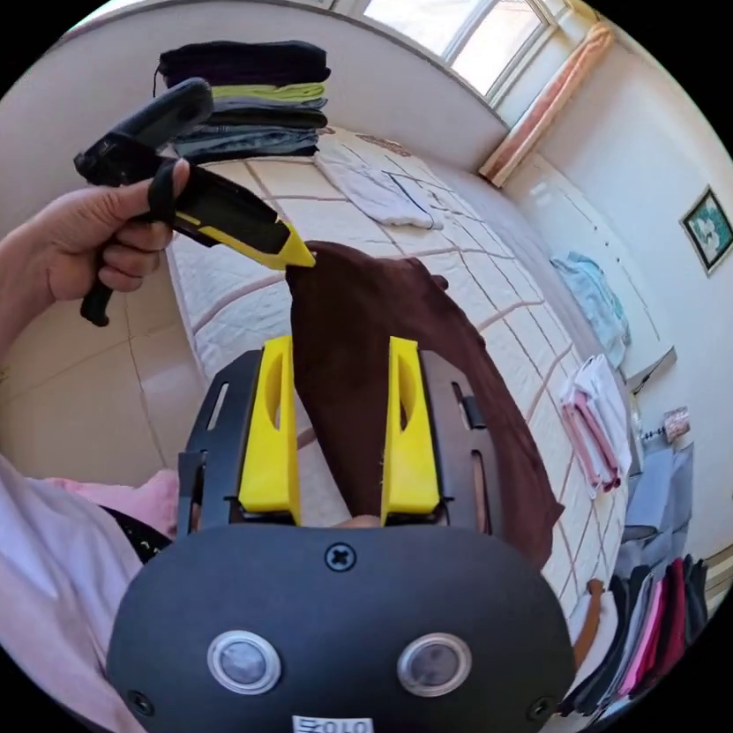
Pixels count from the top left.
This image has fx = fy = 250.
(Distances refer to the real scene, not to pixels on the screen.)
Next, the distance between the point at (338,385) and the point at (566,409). About 571 millimeters.
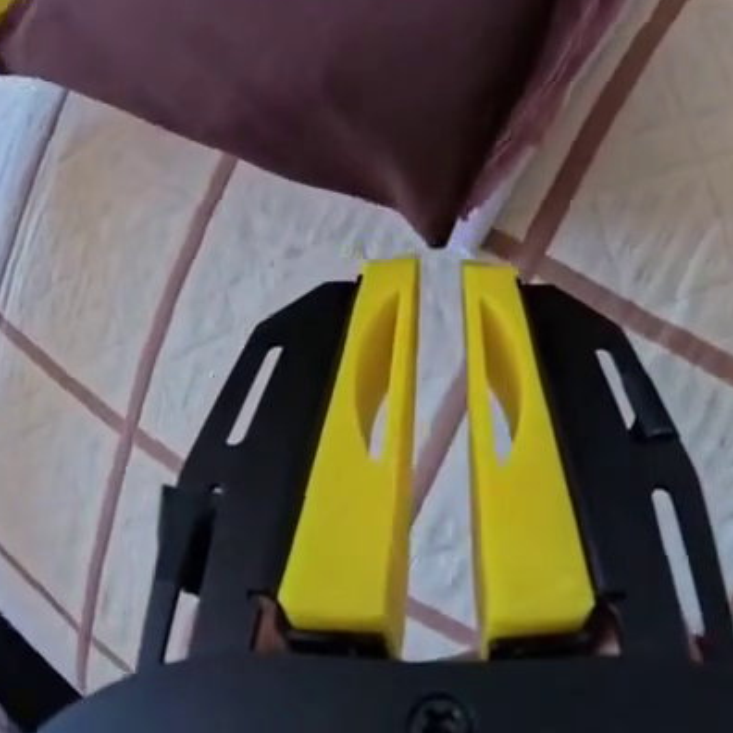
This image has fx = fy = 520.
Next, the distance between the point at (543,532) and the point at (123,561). About 378 millimeters.
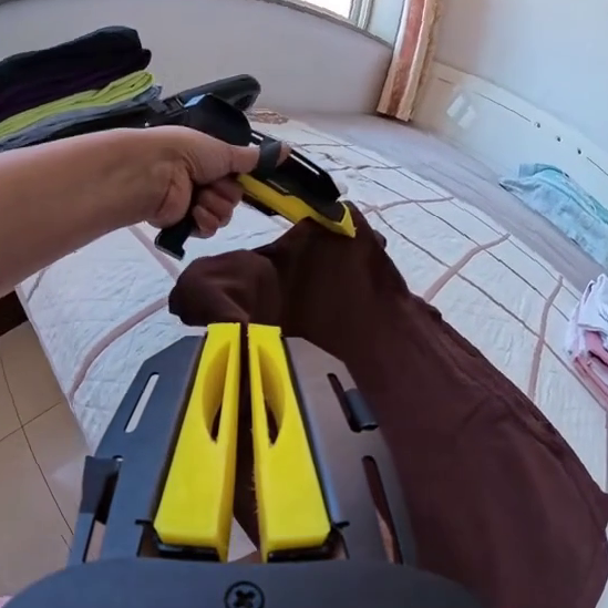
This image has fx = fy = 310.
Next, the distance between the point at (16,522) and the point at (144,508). About 1009 millimeters.
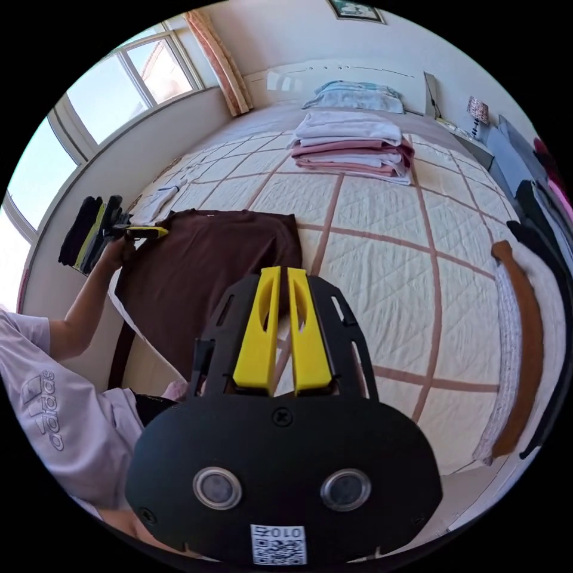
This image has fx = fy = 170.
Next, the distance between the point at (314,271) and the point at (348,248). About 69 millimeters.
